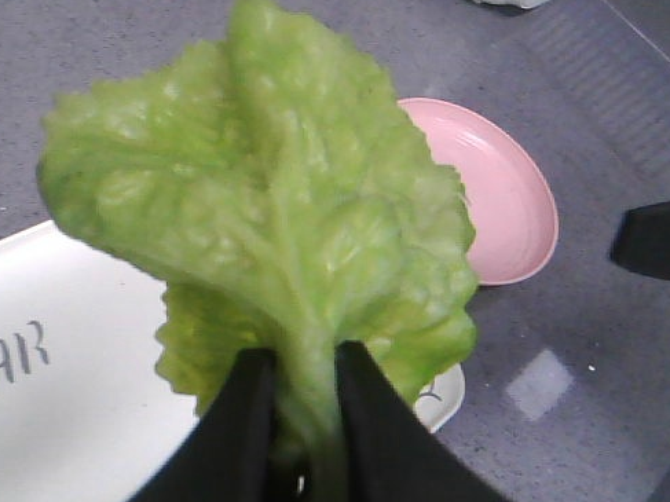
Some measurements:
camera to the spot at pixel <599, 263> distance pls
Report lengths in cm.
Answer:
It's about 67.0cm away.
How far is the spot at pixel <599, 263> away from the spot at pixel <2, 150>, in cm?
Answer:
Around 53.3cm, point to point.
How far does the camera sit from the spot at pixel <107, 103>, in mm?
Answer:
Estimated at 135mm.
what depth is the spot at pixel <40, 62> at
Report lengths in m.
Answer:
Roughly 0.537m.
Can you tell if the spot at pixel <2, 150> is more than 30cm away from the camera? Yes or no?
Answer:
Yes.
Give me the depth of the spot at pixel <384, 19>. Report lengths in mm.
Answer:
Estimated at 749mm.
